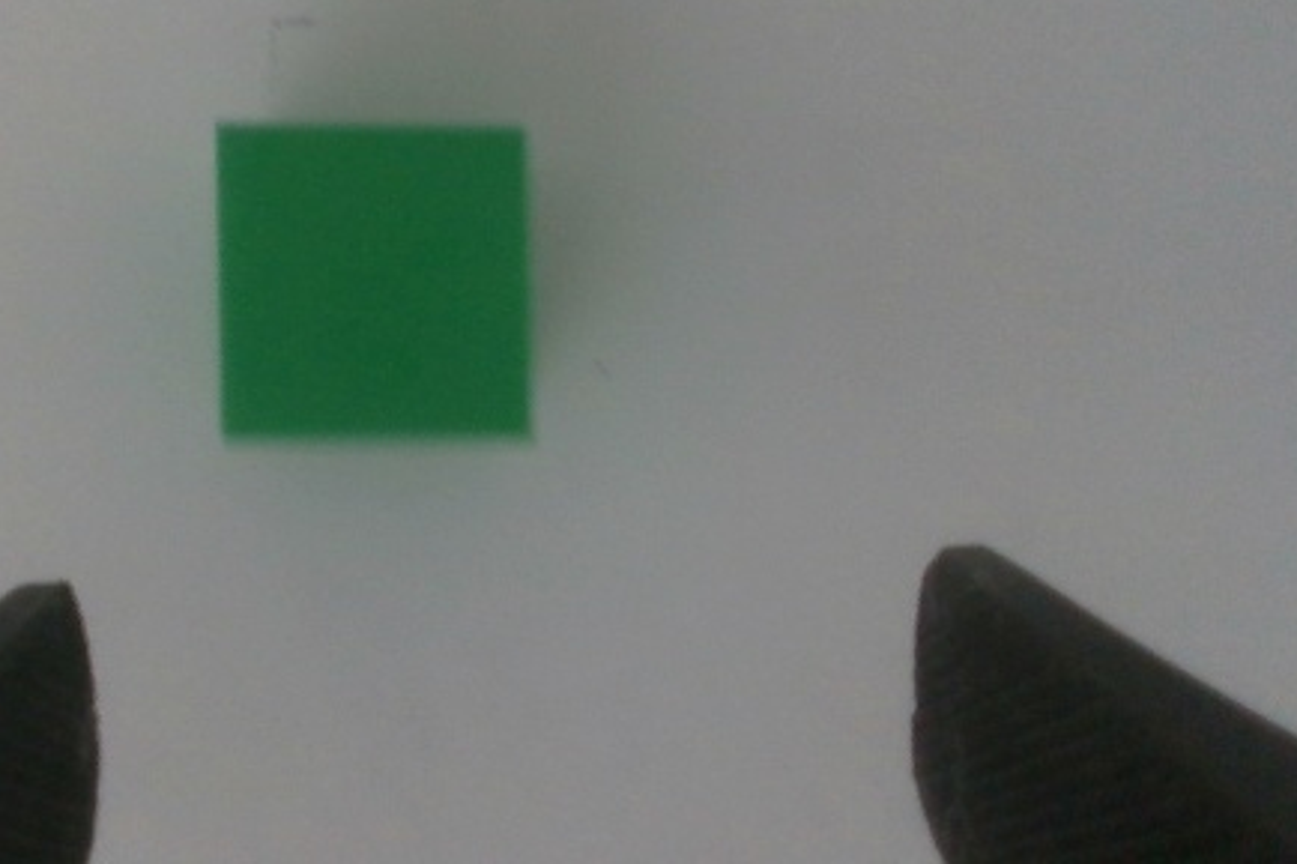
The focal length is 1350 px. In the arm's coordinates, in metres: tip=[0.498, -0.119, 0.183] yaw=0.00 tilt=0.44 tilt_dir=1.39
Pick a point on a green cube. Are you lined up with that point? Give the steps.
Green cube: pixel (375, 291)
Going straight down, the gripper lands at: (447, 514)
Gap right in the picture ≈ -0.012 m
Gap up in the picture ≈ 0.040 m
Picture right, in the arm's axes = (cos(yaw), sin(yaw)) = (cos(0.00), sin(0.00)) = (1.000, 0.000)
Picture up, in the arm's axes = (-sin(yaw), cos(yaw)) = (0.000, 1.000)
Move = gap right × picture right + gap up × picture up = -0.012 × (1.000, 0.000) + 0.040 × (0.000, 1.000) = (-0.012, 0.040) m
Goal = tip + move = (0.498, -0.119) + (-0.012, 0.040) = (0.486, -0.079) m
Length of the move = √((-0.012)² + 0.040²) = 0.042 m
Lined up (within 0.02 m)? 0.042 ≥ 0.02, so no
